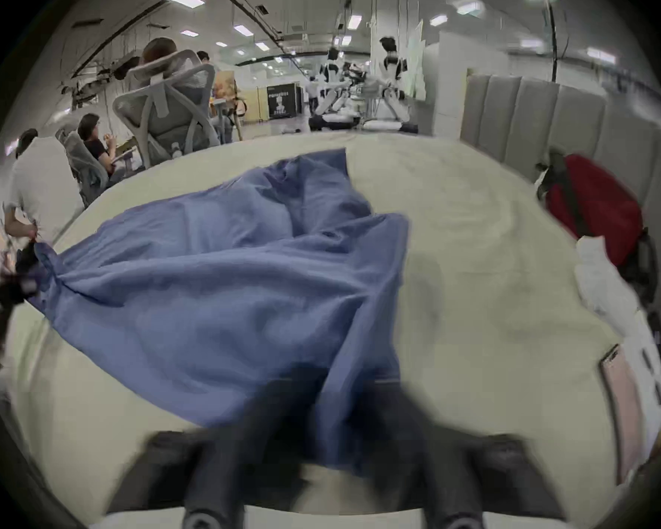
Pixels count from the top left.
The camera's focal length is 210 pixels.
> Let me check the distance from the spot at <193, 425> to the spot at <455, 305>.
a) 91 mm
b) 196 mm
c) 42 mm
b)
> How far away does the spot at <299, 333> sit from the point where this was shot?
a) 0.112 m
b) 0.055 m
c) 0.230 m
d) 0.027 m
a)
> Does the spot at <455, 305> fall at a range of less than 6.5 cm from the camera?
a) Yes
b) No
b)
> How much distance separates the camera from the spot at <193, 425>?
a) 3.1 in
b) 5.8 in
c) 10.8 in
a)
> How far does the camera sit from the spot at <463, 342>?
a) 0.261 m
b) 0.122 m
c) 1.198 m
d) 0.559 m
b)
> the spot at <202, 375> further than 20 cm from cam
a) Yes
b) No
b)
